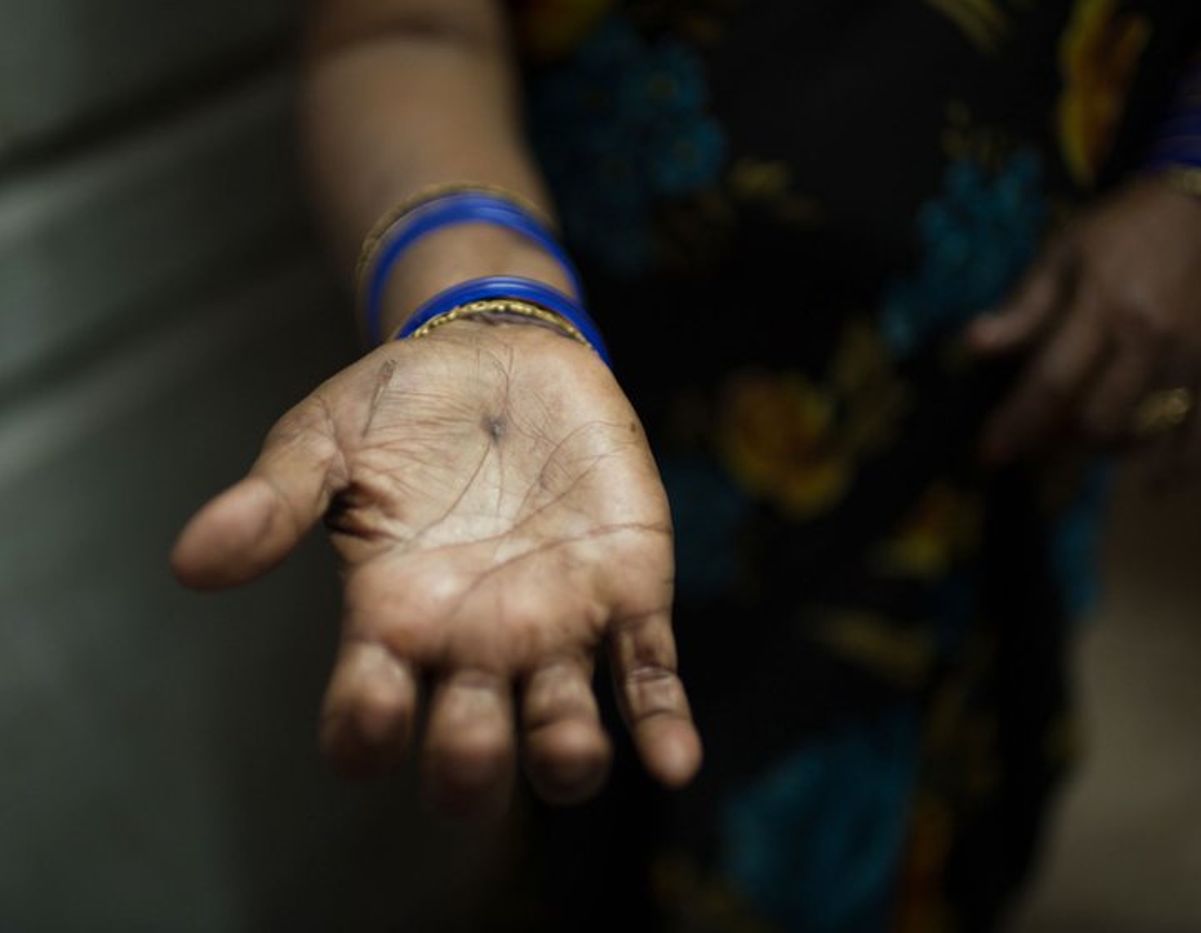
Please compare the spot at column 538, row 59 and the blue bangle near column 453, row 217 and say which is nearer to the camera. The blue bangle near column 453, row 217.
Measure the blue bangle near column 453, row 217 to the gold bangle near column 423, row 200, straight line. Approximately 0.014 meters.
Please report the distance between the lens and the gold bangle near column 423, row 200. Approximately 0.636 meters.
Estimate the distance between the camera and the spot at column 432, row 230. Approximately 0.629 meters.
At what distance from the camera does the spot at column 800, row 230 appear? Approximately 0.741 meters.
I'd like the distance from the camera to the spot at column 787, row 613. Approximately 0.832 meters.
